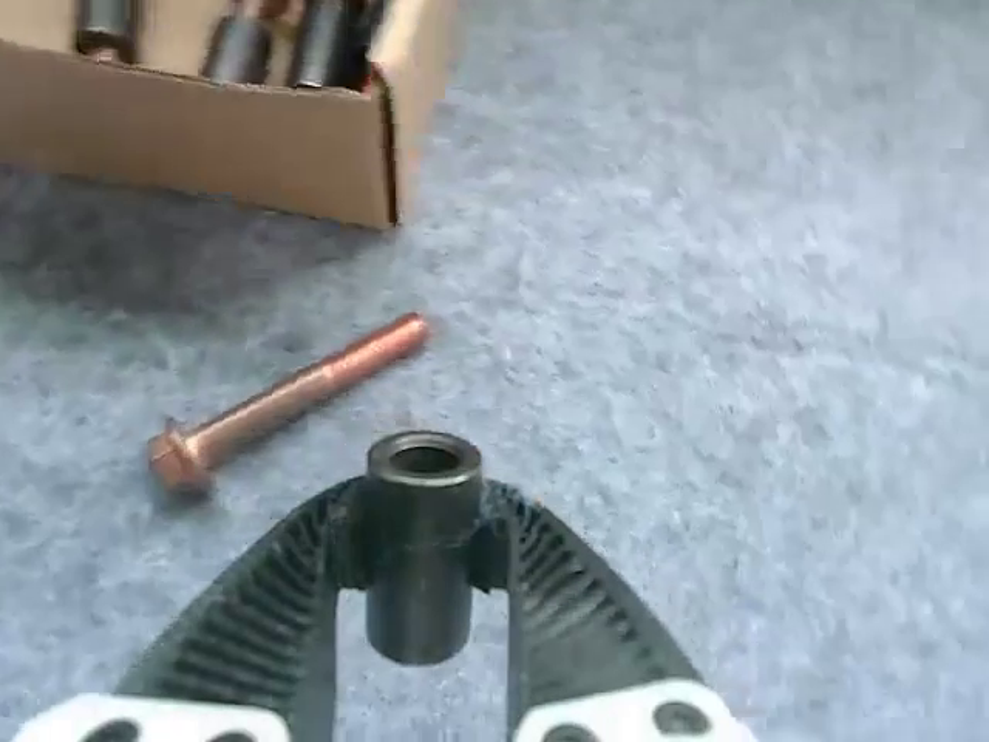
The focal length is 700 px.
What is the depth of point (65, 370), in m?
0.180
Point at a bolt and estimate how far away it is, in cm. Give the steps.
Location: (286, 405)
Endpoints: (154, 476), (384, 325)
Apparent size = sqrt((384 - 154)**2 + (476 - 325)**2) = 275 px
True size ~ 6.5 cm
Distance from the camera = focal length * true size / apparent size = 700 * 6.5 / 275 = 16.5 cm
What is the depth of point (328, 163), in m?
0.163
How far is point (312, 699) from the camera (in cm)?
8.3
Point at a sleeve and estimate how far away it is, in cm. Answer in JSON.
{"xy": [419, 588], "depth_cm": 11.2}
